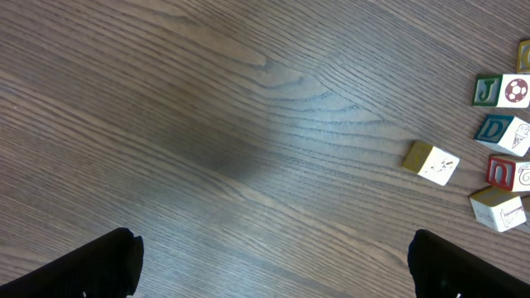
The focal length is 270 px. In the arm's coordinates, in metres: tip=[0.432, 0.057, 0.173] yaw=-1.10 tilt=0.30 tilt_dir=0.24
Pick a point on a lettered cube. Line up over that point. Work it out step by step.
Lettered cube: at (508, 168)
Where the gripper would land: (252, 153)
Gap right in the picture: about 0.253 m
Gap up in the picture: about -0.012 m
Picture right, in the arm's axes = (cos(yaw), sin(yaw)) = (cos(-1.10), sin(-1.10)) = (0.454, -0.891)
Picture up, in the arm's axes = (-sin(yaw), cos(yaw)) = (0.891, 0.454)
Move = gap right * picture right + gap up * picture up = 0.253 * (0.454, -0.891) + (-0.012) * (0.891, 0.454) = (0.104, -0.231) m
Goal = tip + move = (0.432, 0.057) + (0.104, -0.231) = (0.536, -0.174) m
Length of the move = sqrt(0.104^2 + (-0.231)^2) = 0.253 m
Lined up to begin with (within 0.02 m)? 0.253 >= 0.02, so no
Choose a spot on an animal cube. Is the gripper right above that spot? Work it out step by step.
Animal cube: at (429, 161)
Where the gripper would land: (252, 153)
Gap right in the picture: about 0.165 m
Gap up in the picture: about -0.003 m
Picture right, in the arm's axes = (cos(yaw), sin(yaw)) = (cos(-1.10), sin(-1.10)) = (0.454, -0.891)
Picture up, in the arm's axes = (-sin(yaw), cos(yaw)) = (0.891, 0.454)
Move = gap right * picture right + gap up * picture up = 0.165 * (0.454, -0.891) + (-0.003) * (0.891, 0.454) = (0.072, -0.148) m
Goal = tip + move = (0.432, 0.057) + (0.072, -0.148) = (0.504, -0.091) m
Length of the move = sqrt(0.072^2 + (-0.148)^2) = 0.165 m
Lined up (within 0.02 m)? 0.165 >= 0.02, so no
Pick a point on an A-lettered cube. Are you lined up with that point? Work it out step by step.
A-lettered cube: at (495, 203)
Where the gripper would land: (252, 153)
Gap right in the picture: about 0.242 m
Gap up in the picture: about -0.047 m
Picture right, in the arm's axes = (cos(yaw), sin(yaw)) = (cos(-1.10), sin(-1.10)) = (0.454, -0.891)
Picture up, in the arm's axes = (-sin(yaw), cos(yaw)) = (0.891, 0.454)
Move = gap right * picture right + gap up * picture up = 0.242 * (0.454, -0.891) + (-0.047) * (0.891, 0.454) = (0.068, -0.237) m
Goal = tip + move = (0.432, 0.057) + (0.068, -0.237) = (0.500, -0.180) m
Length of the move = sqrt(0.068^2 + (-0.237)^2) = 0.247 m
Lined up (within 0.02 m)? 0.247 >= 0.02, so no
